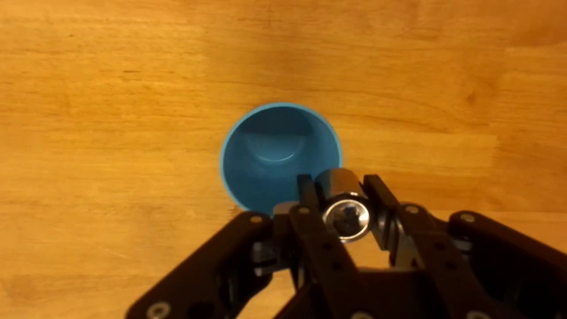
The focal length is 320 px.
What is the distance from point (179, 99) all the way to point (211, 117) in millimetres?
30

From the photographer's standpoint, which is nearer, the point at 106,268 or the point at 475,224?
the point at 475,224

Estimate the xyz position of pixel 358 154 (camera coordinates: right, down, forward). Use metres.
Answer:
(0.068, -0.006, 0.298)

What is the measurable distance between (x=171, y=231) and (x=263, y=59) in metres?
0.182

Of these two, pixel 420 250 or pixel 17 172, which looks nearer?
pixel 420 250

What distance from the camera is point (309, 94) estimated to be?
278mm

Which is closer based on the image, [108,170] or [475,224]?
[475,224]

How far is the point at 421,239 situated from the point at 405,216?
0.076 feet

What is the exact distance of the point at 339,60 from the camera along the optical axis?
0.888 feet

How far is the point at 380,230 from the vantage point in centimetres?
14.7

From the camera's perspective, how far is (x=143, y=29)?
0.254 meters

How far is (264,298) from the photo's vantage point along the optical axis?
0.344m

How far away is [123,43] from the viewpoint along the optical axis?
0.839 feet

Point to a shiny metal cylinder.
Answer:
(343, 202)

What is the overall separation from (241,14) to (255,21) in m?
0.012

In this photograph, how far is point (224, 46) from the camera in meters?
0.261

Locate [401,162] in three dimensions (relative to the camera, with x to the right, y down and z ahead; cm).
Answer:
(11.0, 0.1, 30.3)

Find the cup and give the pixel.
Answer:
[261,177]

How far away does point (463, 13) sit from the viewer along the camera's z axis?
265 millimetres
